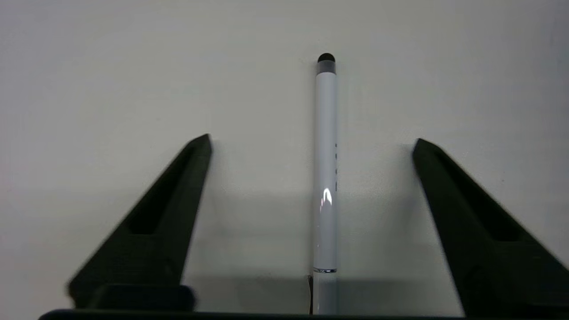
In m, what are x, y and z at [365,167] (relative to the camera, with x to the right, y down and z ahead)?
(0.040, 0.003, 0.144)

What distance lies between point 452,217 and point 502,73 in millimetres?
108

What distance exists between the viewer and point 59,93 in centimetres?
14.5

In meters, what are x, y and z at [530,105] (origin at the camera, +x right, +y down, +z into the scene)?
(0.131, -0.031, 0.153)

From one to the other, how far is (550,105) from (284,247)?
159mm

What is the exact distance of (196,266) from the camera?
0.432 ft

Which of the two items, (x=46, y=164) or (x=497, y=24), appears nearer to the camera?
(x=46, y=164)

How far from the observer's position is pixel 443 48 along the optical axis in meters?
0.158

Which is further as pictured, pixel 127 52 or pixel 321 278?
pixel 127 52

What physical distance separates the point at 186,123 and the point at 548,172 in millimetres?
186

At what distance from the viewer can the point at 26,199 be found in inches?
5.23

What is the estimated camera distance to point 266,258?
134 millimetres

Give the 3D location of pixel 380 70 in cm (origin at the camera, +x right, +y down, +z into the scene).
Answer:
(5.1, -5.0, 15.5)

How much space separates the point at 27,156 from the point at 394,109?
0.602 ft

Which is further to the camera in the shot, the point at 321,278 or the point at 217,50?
the point at 217,50

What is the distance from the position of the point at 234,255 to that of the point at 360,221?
0.203ft

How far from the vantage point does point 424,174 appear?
0.122 metres

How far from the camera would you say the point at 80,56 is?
0.150 metres

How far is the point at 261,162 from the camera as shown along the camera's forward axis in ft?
0.467

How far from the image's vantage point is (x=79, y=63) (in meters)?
0.149

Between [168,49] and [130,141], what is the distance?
53 mm
